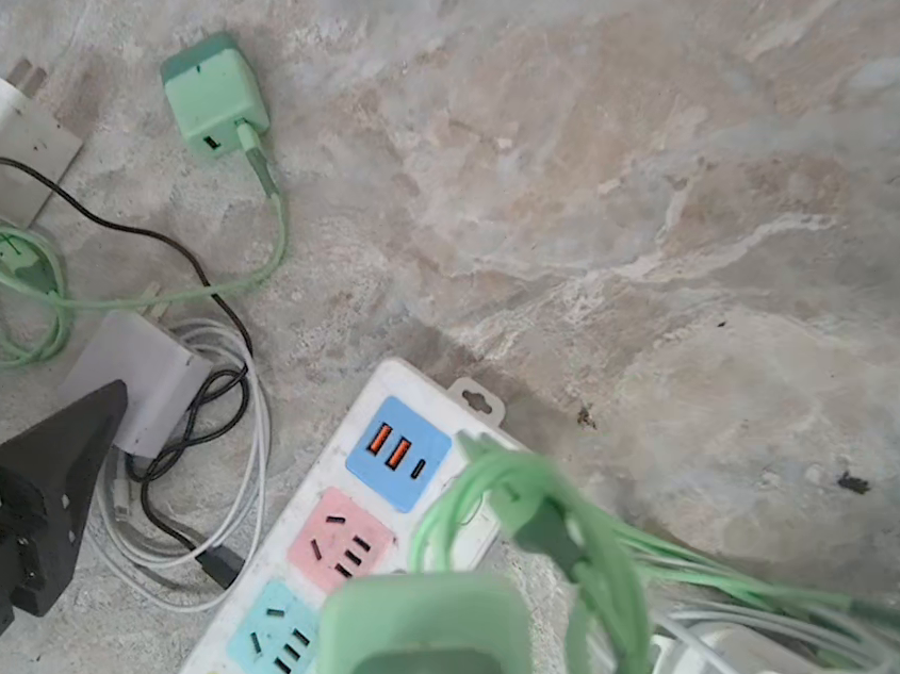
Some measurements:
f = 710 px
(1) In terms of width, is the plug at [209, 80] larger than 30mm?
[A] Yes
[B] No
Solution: [A]
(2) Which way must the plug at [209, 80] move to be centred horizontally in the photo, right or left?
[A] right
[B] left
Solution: [A]
